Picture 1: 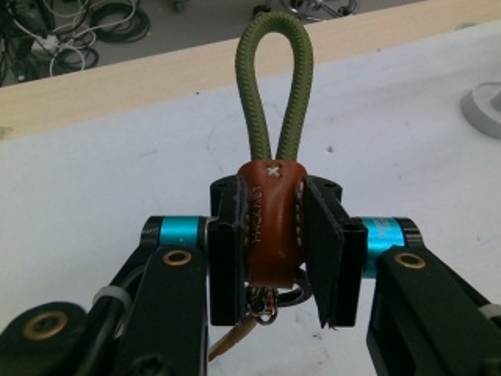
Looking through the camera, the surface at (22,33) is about 1.135 m away.
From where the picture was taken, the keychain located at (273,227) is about 0.091 m away.
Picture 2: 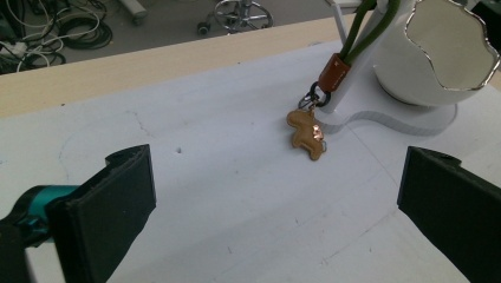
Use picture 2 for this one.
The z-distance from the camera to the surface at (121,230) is 0.070 m.
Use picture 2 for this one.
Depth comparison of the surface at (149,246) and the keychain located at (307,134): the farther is the keychain located at (307,134).
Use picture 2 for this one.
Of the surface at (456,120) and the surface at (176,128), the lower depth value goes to the surface at (176,128).
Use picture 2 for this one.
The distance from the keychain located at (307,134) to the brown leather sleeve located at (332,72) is 0.067 m.
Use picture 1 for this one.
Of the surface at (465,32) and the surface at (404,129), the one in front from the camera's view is the surface at (404,129).
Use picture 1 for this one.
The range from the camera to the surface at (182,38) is 1.286 m.
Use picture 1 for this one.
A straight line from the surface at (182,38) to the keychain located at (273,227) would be 1.356 m long.
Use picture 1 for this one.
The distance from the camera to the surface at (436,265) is 0.068 m.
